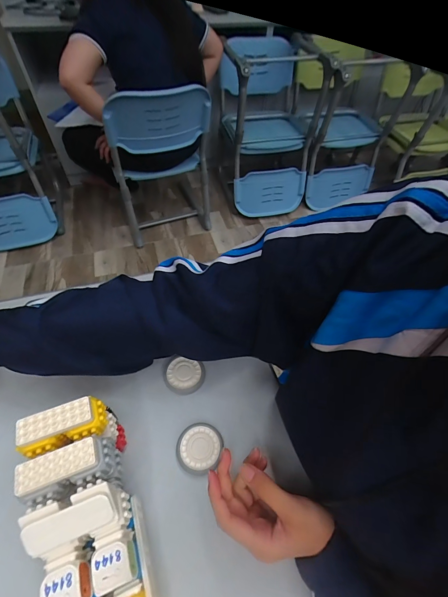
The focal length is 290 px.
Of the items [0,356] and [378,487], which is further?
[0,356]

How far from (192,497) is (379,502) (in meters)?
0.213

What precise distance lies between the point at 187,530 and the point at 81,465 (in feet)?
0.511

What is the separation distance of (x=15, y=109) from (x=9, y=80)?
11.6 cm

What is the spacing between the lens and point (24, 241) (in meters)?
1.405

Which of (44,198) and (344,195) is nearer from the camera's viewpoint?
(44,198)

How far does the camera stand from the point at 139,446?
0.374 metres

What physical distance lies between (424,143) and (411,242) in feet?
5.308

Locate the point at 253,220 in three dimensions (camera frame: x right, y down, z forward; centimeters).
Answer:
(16.6, -44.2, 164.5)

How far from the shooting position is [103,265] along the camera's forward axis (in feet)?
4.674

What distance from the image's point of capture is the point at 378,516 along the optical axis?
0.724 feet

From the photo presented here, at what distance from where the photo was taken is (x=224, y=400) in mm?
414

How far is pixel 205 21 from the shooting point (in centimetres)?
115.2

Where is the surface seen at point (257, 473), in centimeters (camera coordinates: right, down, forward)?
(3.3, 17.3, 28.6)

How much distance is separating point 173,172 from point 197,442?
128.7 cm

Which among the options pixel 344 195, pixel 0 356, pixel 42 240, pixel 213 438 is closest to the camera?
pixel 0 356

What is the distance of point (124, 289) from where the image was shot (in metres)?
0.324

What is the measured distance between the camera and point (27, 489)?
23.8 centimetres

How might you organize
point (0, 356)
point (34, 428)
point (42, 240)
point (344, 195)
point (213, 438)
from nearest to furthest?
point (34, 428), point (0, 356), point (213, 438), point (42, 240), point (344, 195)

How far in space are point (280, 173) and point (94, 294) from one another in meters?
1.391

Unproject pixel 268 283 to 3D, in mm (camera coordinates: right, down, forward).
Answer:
(43, -14, 275)

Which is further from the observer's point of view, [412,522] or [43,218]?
[43,218]

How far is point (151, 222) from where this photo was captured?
156.0cm
